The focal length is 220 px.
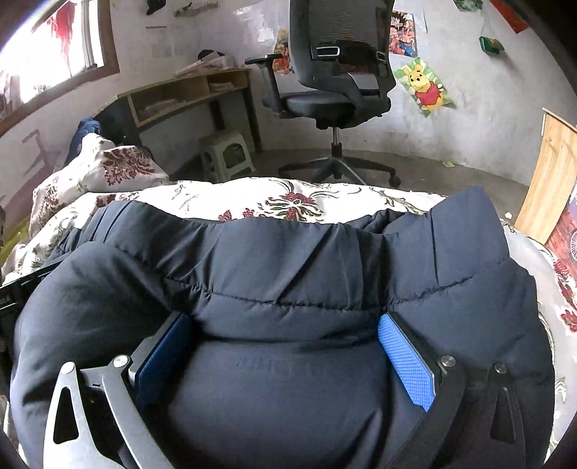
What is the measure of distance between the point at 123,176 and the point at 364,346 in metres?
0.570

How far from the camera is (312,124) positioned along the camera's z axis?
139.7 centimetres

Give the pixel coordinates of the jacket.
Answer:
[289,260]

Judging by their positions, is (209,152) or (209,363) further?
(209,152)

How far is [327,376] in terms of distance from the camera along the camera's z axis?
8.3cm

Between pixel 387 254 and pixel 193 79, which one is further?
pixel 193 79

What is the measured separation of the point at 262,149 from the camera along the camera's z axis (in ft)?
5.338

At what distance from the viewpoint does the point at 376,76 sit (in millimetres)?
552

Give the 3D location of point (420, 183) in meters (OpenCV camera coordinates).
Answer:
(0.801, -0.399, 1.089)

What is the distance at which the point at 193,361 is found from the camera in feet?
0.287

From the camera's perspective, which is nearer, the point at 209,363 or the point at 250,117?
the point at 209,363

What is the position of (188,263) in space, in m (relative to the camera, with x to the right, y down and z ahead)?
(-0.051, 0.007, 0.110)

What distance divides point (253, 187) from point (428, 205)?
21.0cm

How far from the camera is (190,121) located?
122.3cm

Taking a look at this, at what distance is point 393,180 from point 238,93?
4.052 ft

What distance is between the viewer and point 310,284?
101mm

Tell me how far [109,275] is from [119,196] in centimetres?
41.2

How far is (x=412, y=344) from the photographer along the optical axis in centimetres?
7.2
